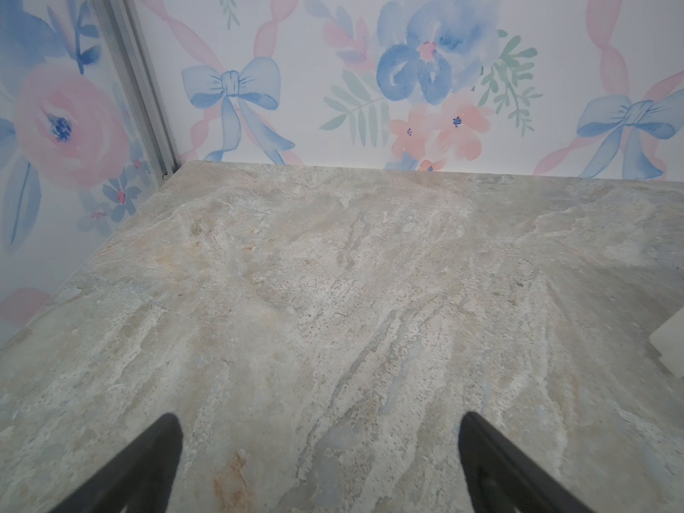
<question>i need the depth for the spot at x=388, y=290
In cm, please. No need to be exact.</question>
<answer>25cm.</answer>
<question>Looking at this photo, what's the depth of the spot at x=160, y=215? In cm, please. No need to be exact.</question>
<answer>31cm.</answer>
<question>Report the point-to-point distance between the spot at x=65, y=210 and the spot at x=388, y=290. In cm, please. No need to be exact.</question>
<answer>35cm.</answer>
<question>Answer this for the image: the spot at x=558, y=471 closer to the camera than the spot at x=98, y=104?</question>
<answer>Yes.</answer>
